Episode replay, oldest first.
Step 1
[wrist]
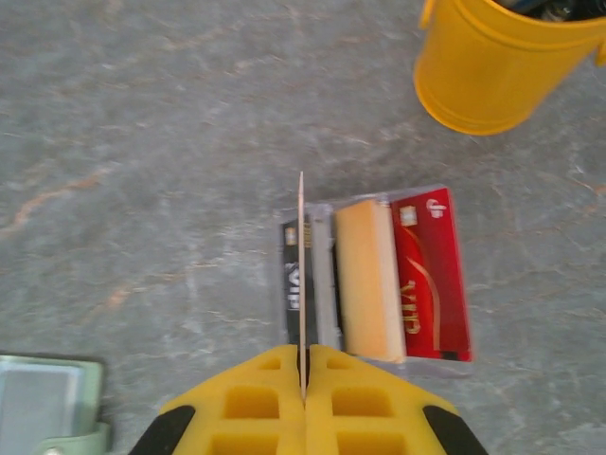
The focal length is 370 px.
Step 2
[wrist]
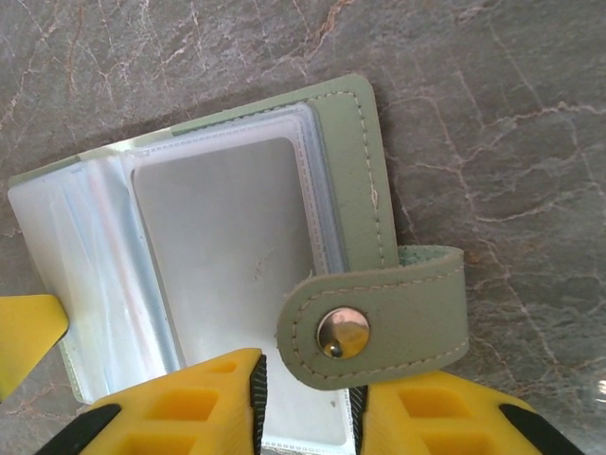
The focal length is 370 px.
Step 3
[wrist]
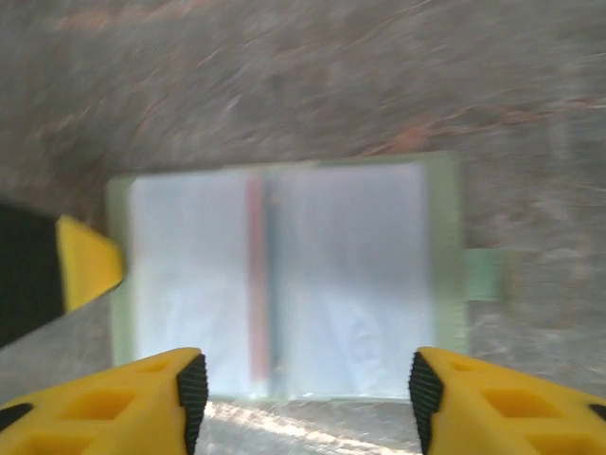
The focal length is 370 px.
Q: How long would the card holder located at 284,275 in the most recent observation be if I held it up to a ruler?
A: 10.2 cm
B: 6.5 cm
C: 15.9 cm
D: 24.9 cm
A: C
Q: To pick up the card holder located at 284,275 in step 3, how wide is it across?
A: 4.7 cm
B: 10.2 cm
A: B
